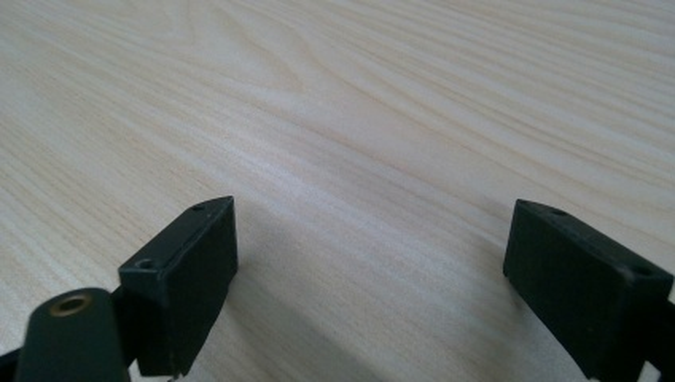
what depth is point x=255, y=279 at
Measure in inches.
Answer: I'd estimate 4.0 in.
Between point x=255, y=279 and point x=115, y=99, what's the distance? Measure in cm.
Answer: Approximately 9.5 cm.
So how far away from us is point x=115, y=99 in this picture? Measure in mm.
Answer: The camera is 135 mm from point x=115, y=99.
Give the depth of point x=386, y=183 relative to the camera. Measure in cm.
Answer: Approximately 11.7 cm.
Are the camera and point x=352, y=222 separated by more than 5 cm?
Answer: yes
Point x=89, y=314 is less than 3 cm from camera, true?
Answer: no
